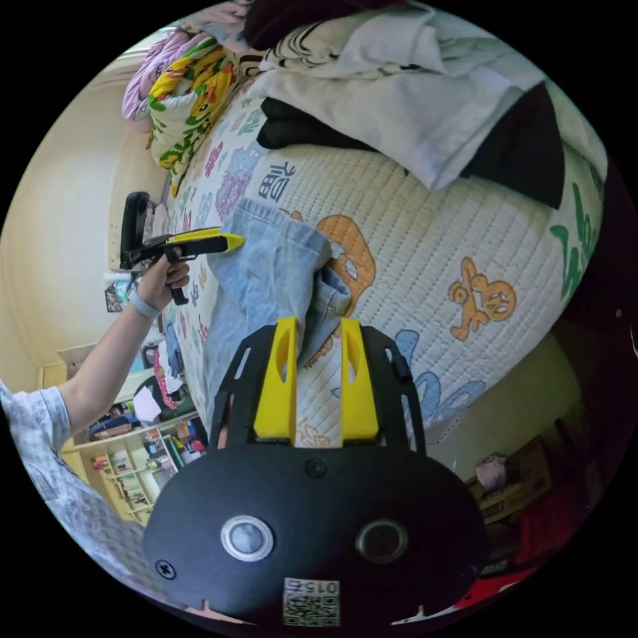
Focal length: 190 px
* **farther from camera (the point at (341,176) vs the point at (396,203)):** the point at (341,176)
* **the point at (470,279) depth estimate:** 10.1 cm
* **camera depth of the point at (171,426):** 161.5 cm
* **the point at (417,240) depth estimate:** 12.0 cm
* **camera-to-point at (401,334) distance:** 14.1 cm
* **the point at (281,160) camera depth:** 19.4 cm
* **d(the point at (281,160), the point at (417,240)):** 21.6 cm
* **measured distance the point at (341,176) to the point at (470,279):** 14.6 cm
